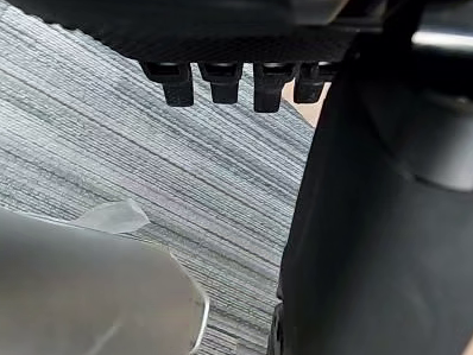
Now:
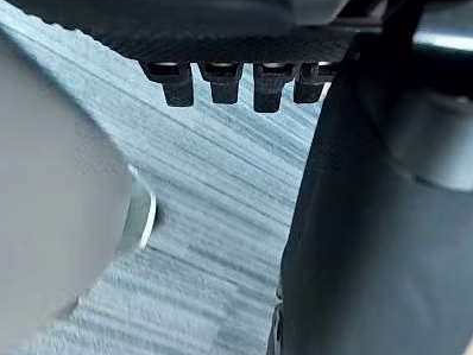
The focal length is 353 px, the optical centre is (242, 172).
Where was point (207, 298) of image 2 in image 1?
[205, 354]
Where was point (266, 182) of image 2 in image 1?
[266, 226]
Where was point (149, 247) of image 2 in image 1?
hidden
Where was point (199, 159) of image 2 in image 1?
[197, 203]
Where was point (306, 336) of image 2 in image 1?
on the gripper
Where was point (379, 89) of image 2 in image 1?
on the gripper
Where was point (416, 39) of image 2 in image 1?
on the gripper
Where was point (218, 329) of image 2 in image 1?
out of view
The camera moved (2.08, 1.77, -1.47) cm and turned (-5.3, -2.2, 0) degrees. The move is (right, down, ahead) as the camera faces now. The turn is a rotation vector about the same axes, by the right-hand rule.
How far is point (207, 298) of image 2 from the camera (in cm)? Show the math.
Match in image 1: (205, 354)
Lens distortion: small
Corrected for the turn = (205, 354) rotated by (5.3, 2.2, 0) degrees = (220, 314)
Disparity in y = 314 - 298 = 16 px
Pixels from centre = 314 - 172 = 142 px
Depth = (focal length * move down - pixels from centre * move ahead) / disparity = (353 * 1.77 - 142 * (-1.47)) / 16 = (624.81 - (-208.74)) / 16 = 833.55 / 16 = 52.1 cm
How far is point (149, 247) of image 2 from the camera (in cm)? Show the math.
Match in image 1: hidden, so can't triangulate
Depth: about 49.8 cm
